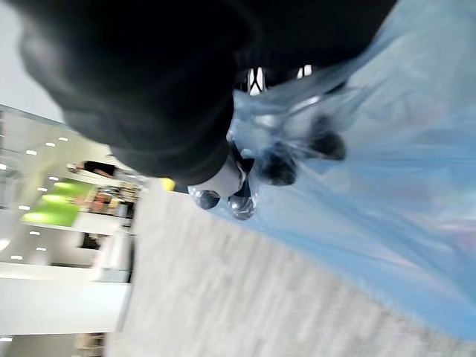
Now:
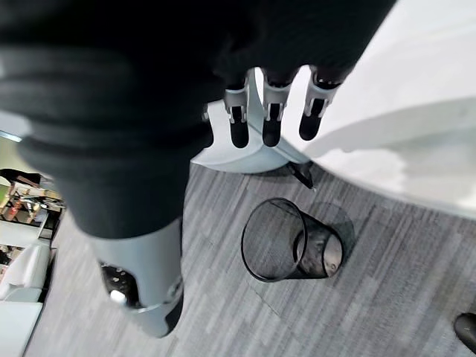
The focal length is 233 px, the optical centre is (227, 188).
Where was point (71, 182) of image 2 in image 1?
on the gripper
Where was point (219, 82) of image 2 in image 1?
on the gripper
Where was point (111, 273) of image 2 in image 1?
on the gripper
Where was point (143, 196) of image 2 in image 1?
on the gripper
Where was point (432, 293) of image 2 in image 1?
out of view
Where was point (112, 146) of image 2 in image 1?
on the gripper
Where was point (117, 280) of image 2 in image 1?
on the gripper
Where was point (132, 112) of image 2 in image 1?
on the gripper
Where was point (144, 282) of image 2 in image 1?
moved
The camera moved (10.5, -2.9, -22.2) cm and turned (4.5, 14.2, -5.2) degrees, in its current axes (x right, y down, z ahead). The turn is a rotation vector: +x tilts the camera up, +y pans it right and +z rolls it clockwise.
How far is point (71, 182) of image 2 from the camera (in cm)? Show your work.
Match in image 1: it moves with the camera, so can't triangulate
Depth ≈ 5.7 cm
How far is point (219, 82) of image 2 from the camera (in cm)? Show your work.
Match in image 1: it moves with the camera, so can't triangulate
Depth ≈ 6.5 cm
